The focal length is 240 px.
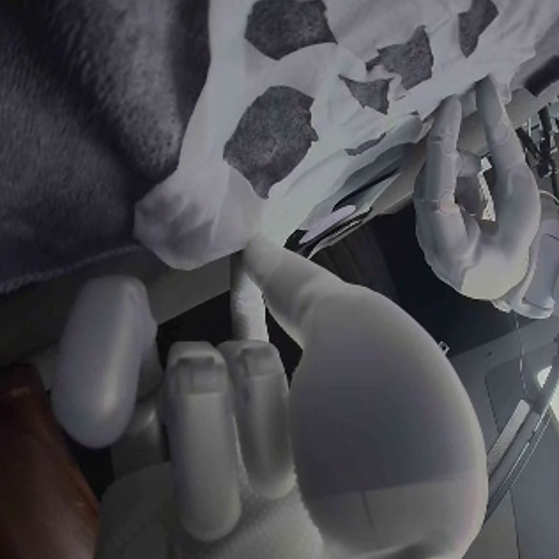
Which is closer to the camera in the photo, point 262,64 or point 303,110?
point 262,64

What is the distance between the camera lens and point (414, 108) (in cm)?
12.2

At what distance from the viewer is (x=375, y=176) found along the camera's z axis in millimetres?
230

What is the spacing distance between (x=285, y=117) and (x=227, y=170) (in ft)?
0.09

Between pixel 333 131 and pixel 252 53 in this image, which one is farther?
pixel 333 131

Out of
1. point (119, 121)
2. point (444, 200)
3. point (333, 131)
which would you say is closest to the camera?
point (119, 121)

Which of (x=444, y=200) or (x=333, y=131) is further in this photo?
(x=444, y=200)

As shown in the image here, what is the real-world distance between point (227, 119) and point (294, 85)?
0.077ft

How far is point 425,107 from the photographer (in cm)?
12.5

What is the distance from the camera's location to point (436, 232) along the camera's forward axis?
165mm

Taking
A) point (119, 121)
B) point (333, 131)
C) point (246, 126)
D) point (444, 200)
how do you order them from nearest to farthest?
point (119, 121) < point (246, 126) < point (333, 131) < point (444, 200)

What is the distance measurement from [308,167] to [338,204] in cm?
14.2

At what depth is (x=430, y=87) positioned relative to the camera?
104 millimetres

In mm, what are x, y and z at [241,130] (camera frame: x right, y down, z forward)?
(-13, -41, 76)

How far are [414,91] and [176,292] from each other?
0.723 ft

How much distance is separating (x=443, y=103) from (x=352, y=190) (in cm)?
11.7

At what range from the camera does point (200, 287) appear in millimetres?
248

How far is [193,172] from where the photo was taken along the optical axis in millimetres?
75

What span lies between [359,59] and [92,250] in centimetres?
11.3

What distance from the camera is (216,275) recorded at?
0.24 metres

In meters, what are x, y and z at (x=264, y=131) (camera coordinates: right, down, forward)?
(-0.006, -0.044, 0.083)

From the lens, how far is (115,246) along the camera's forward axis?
87mm

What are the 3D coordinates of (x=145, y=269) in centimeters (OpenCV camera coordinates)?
(-7.9, -0.6, 13.0)
